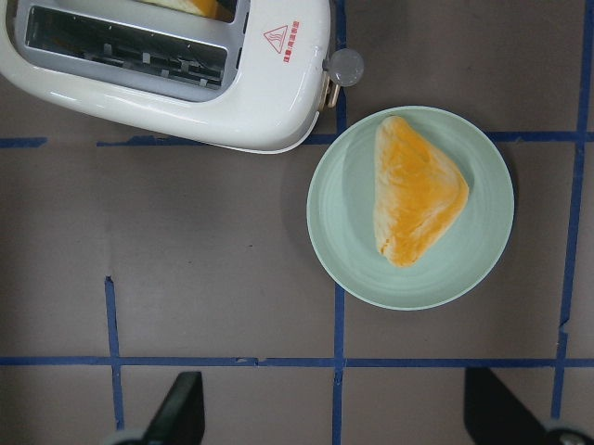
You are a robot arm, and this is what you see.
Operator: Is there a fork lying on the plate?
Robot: No, there is no fork on the plate.
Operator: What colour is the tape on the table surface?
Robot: Dark blue
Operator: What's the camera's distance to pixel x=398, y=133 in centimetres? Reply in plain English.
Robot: The distance between the lens and pixel x=398, y=133 is 39.2 centimeters.
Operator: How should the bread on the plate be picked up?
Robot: Grip it gently by its sides so that it doesn't get squashed or torn.
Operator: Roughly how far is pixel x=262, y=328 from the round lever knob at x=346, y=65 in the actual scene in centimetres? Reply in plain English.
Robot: The Euclidean distance from pixel x=262, y=328 to the round lever knob at x=346, y=65 measures 29.2 centimeters.
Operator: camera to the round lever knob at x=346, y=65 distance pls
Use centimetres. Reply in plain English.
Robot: The distance from the camera to the round lever knob at x=346, y=65 is 28.4 centimeters.
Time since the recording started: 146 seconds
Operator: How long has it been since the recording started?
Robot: It has been 146 seconds since the recording started.
